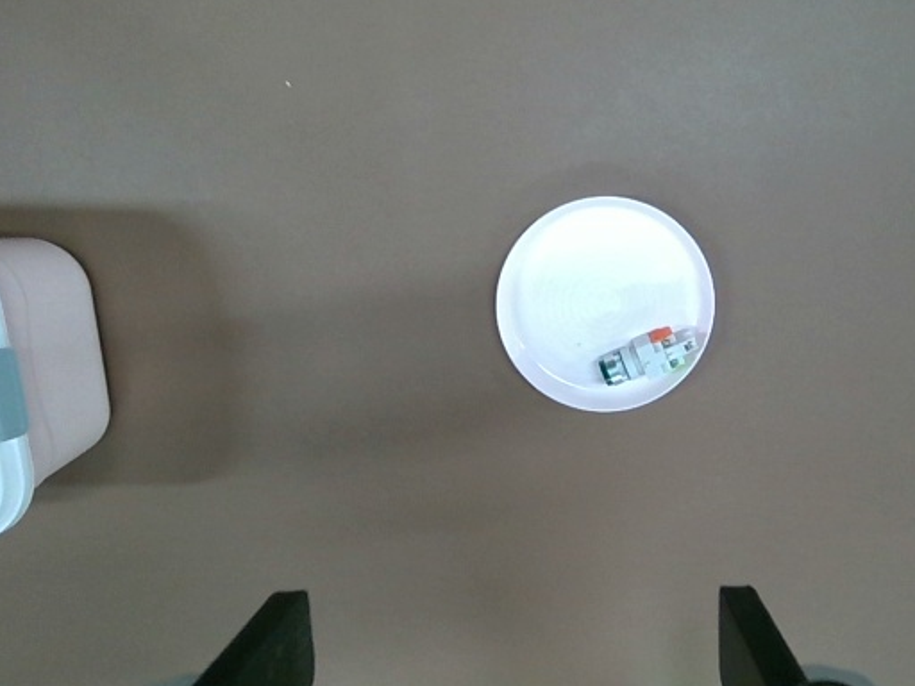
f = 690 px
Q: Along the viewing direction, how far away is the plate at (603, 274)?
A: roughly 59.3cm
Q: If I wanted my jaws lined up with the plate at (603, 274), how far would I slide sideways?
A: right: 5.0cm
